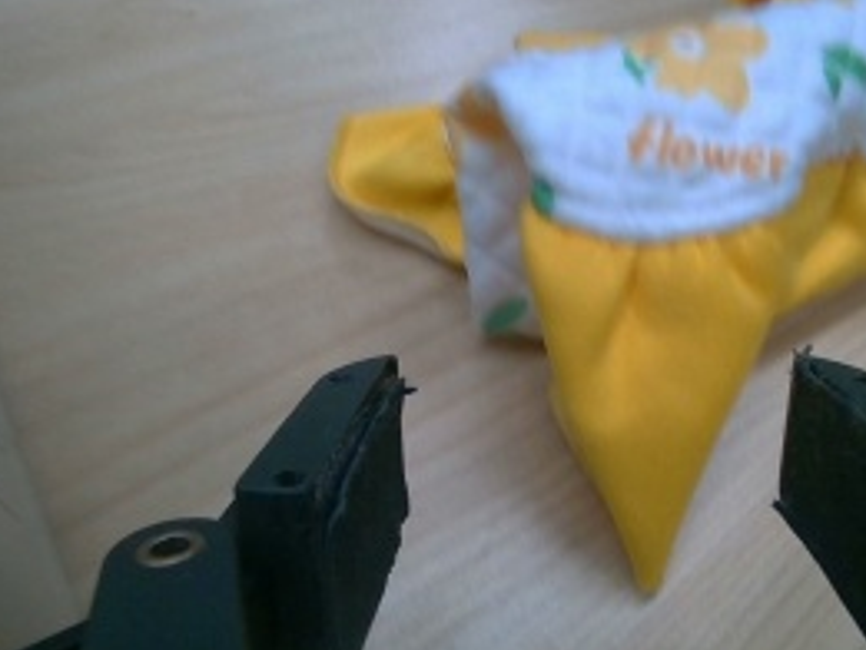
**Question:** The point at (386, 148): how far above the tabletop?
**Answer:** It's 0.016m up.

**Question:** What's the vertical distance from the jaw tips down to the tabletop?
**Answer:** The tips are 0.056m up.

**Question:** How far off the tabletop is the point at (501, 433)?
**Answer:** Its height is 0.000m.

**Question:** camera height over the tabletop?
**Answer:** The camera is at 0.153m.

